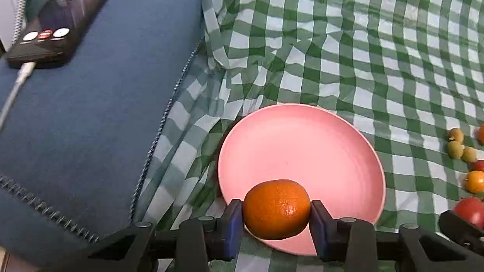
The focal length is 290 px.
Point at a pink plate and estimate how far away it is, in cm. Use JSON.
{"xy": [305, 144], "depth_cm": 36.6}
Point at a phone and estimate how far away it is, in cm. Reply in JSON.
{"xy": [50, 40], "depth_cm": 18.0}
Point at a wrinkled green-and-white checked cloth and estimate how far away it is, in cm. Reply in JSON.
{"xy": [404, 7], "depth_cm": 55.7}
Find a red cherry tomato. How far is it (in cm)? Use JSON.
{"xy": [471, 209], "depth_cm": 16.9}
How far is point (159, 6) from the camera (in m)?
0.287
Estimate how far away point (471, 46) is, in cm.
56.3
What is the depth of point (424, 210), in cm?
33.9
